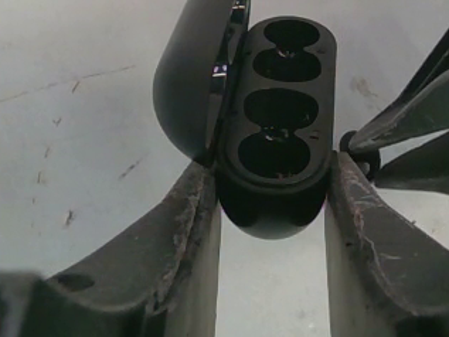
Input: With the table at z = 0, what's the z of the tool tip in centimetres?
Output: 10.9 cm
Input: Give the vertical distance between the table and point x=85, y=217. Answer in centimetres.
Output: 0.0 cm
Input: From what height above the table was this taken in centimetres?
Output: 23.8 cm
